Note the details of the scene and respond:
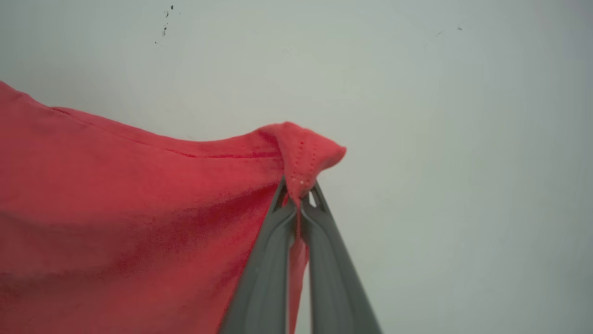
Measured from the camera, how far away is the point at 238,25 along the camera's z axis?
1.236ft

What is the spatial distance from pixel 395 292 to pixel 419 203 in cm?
13.7

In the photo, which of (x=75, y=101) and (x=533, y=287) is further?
(x=533, y=287)

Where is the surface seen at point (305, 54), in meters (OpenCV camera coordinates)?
(0.017, -0.181, 0.371)

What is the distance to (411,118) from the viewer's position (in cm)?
35.1

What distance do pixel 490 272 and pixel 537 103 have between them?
285 millimetres

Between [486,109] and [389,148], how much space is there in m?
0.20

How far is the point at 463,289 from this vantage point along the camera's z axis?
32.8 centimetres

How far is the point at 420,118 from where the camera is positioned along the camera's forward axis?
0.35 metres

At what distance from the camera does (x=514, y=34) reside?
1.157 feet

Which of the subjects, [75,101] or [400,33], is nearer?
[75,101]

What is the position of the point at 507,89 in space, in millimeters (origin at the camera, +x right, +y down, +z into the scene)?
(345, -122, 354)

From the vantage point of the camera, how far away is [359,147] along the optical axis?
0.32 m

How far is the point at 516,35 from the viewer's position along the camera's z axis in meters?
0.35

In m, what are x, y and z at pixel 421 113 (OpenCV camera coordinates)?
(0.201, -0.081, 0.357)

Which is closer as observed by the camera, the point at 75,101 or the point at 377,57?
the point at 75,101

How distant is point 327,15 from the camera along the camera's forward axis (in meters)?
0.37

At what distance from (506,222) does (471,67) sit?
0.853 ft

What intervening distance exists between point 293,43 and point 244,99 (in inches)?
4.84

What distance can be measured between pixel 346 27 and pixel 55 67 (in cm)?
42.3

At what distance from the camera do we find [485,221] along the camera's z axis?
35.7 cm
